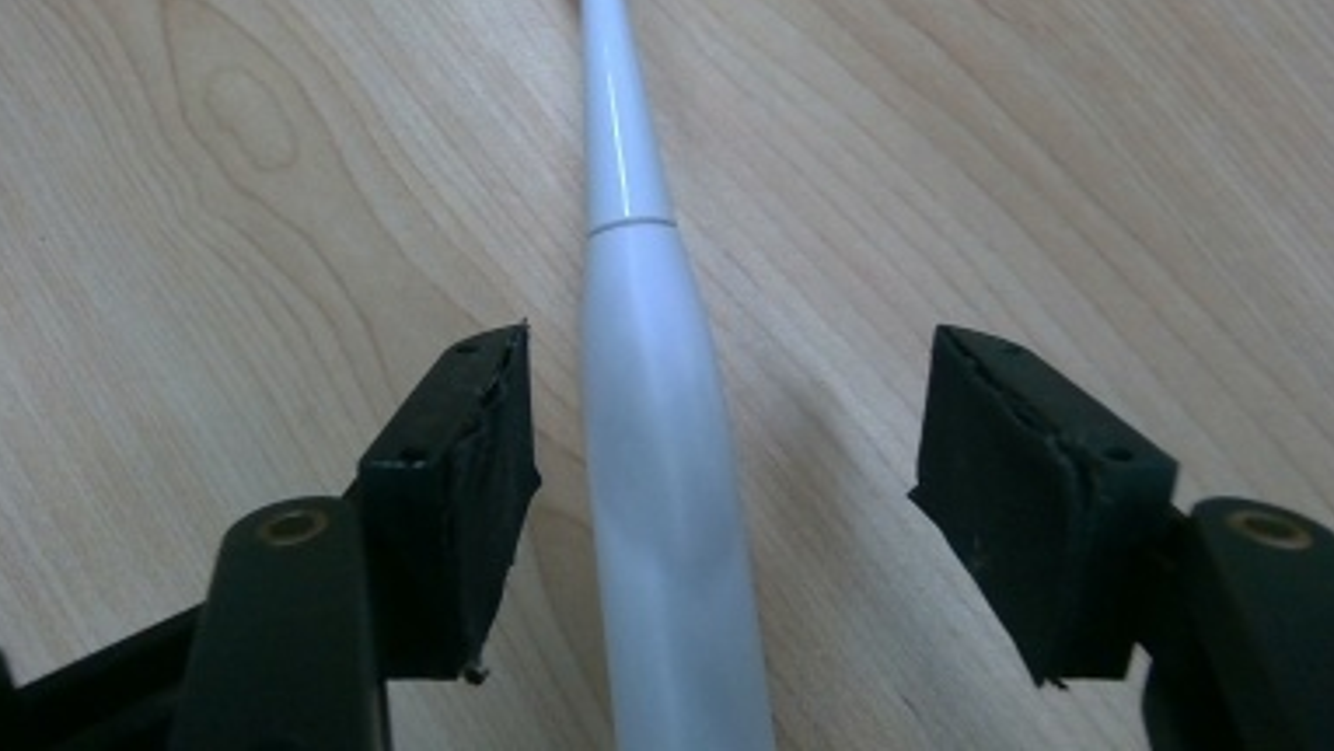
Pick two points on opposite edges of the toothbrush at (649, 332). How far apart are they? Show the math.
Actual size ~ 2.0 cm
Opposite edges: (586, 341), (707, 325)
Size in the image = sqrt((707 - 586)**2 + (341 - 325)**2) = 122 px
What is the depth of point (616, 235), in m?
0.13
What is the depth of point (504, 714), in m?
0.13
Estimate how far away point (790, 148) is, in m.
0.15
